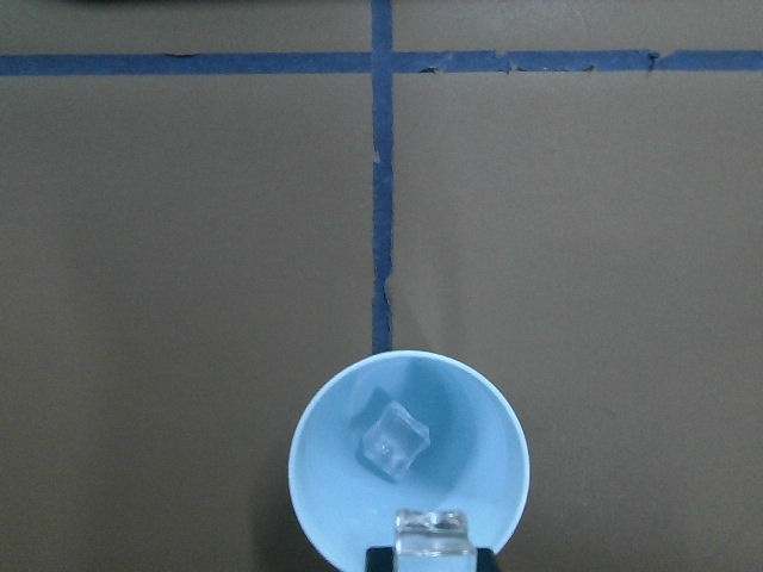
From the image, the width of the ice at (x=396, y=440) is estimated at 0.024 meters.
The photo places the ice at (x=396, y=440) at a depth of 0.248 meters.
